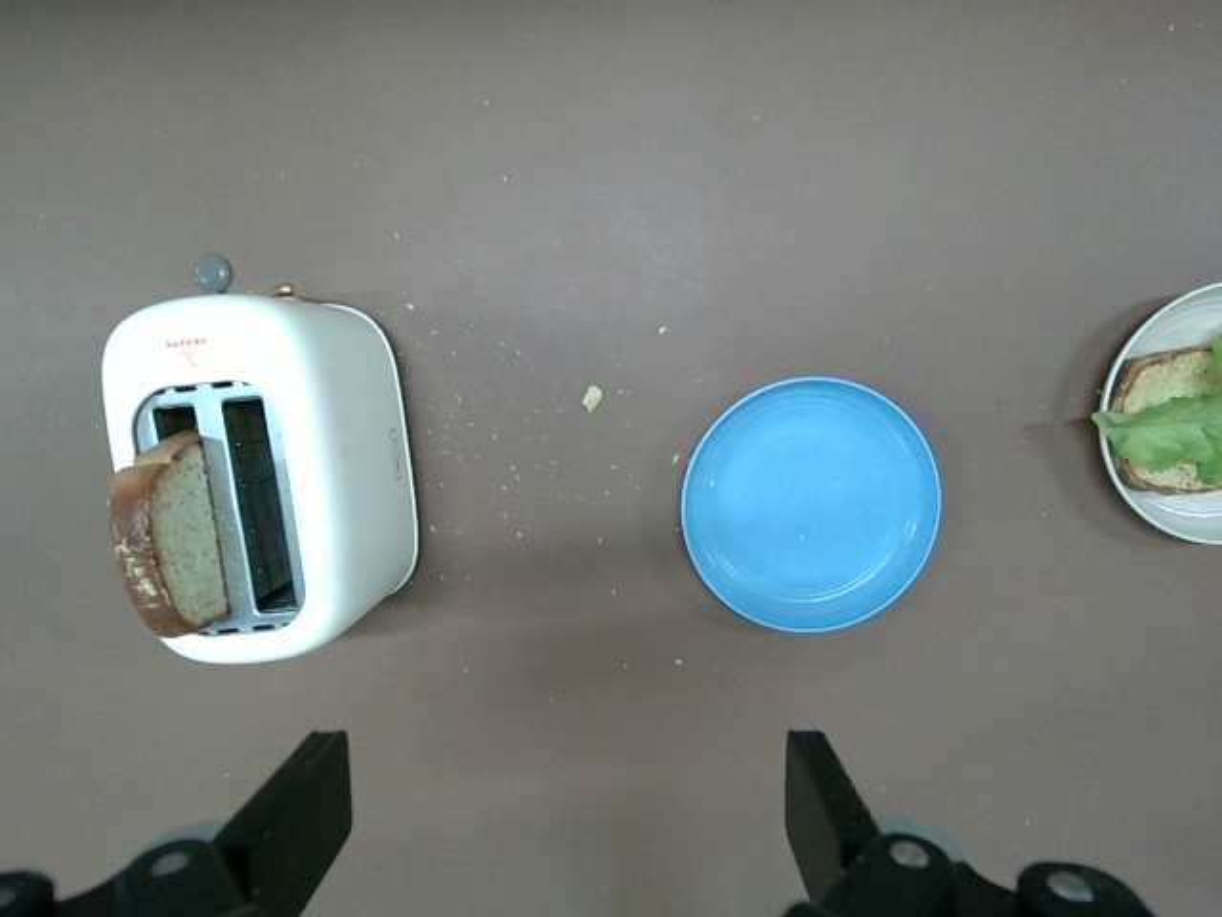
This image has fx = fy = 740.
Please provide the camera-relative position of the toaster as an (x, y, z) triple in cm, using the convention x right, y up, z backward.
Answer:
[-18.9, 4.9, -42.3]
